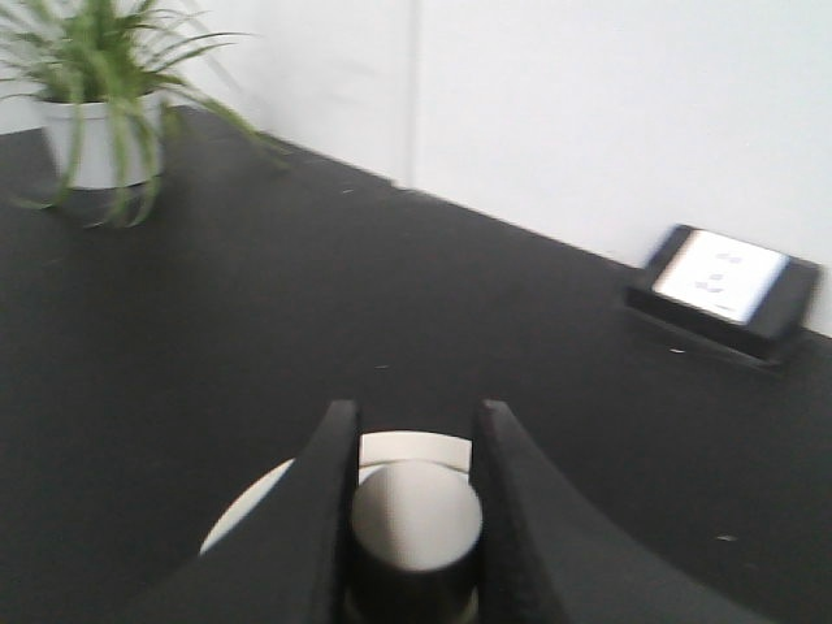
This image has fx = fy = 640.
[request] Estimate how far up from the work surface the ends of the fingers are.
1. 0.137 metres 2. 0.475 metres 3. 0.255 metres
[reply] 3. 0.255 metres
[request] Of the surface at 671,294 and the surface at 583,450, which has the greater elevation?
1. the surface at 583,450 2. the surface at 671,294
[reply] 2. the surface at 671,294
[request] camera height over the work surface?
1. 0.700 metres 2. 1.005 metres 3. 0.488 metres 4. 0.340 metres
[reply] 4. 0.340 metres
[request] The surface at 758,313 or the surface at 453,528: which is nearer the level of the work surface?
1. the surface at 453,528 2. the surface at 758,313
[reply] 2. the surface at 758,313
